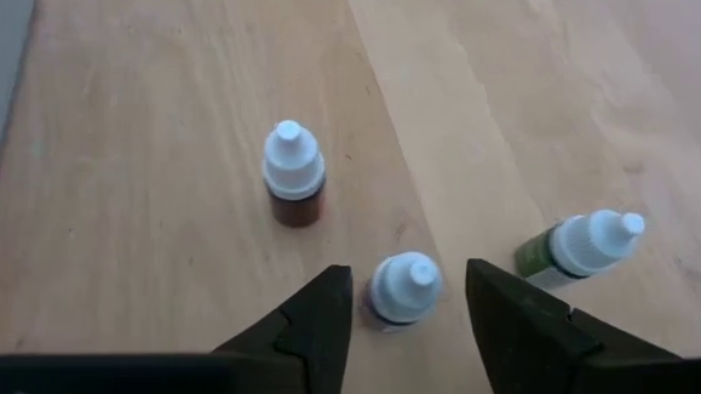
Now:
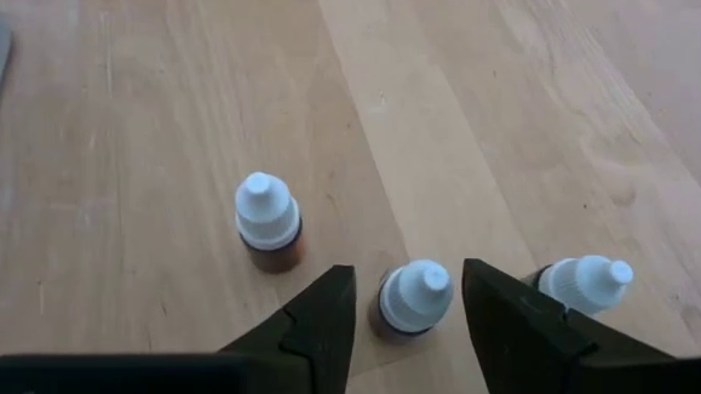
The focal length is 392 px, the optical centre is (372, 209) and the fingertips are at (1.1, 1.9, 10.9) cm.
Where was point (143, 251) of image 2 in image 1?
[168, 204]
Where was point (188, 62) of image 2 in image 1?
[206, 23]
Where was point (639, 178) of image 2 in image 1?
[650, 148]
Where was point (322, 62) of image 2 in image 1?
[341, 29]
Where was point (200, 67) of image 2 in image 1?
[218, 28]
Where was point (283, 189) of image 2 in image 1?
[311, 139]
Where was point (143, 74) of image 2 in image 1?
[162, 34]
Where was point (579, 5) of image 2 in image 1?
out of view
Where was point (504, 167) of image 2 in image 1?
[517, 133]
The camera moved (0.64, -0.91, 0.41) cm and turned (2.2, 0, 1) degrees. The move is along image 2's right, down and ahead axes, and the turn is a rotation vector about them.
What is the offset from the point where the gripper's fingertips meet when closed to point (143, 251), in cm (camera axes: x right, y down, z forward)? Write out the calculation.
In image 1: (168, 204)
Lens distortion: small
With the camera's turn undone = (168, 204) rotated by (-2.2, 0, -1) degrees = (168, 223)
Disparity in y = 223 - 251 = -28 px
Pixels from centre = 223 - 209 = 14 px
Depth = (focal length · move down - pixels from centre · move ahead) / disparity = (392 · (-0.91) - 14 · 0.41) / (-28) = (-356.72 - 5.74) / (-28) = -362.46 / (-28) = 12.9 cm
Right of the camera = (x - centre x) · depth / focal length = (143 - 372) · 12.9 / 392 = -7.5 cm
Down from the camera = (y - centre y) · depth / focal length = (251 - 209) · 12.9 / 392 = 1.4 cm
From the fingertips = (right, down, depth) - fingertips = (-7.5, 1.4, 12.9) - (1.1, 1.9, 10.9) = (-8.6, -0.5, 2.0) cm
Between the fingers? no
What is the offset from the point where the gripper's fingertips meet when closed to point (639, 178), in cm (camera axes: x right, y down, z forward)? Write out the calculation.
In image 1: (650, 148)
Lens distortion: small
With the camera's turn undone = (650, 148) rotated by (-2.2, 0, -1) degrees = (648, 159)
Disparity in y = 159 - 178 = -19 px
Pixels from centre = 159 - 209 = -50 px
Depth = (focal length · move down - pixels from centre · move ahead) / disparity = (392 · (-0.91) - (-50) · 0.41) / (-19) = (-356.72 - (-20.5)) / (-19) = -336.22 / (-19) = 17.7 cm
Right of the camera = (x - centre x) · depth / focal length = (639 - 372) · 17.7 / 392 = 12.1 cm
Down from the camera = (y - centre y) · depth / focal length = (178 - 209) · 17.7 / 392 = -1.4 cm
From the fingertips = (right, down, depth) - fingertips = (12.1, -1.4, 17.7) - (1.1, 1.9, 10.9) = (11.0, -3.3, 6.8) cm
Between the fingers? no
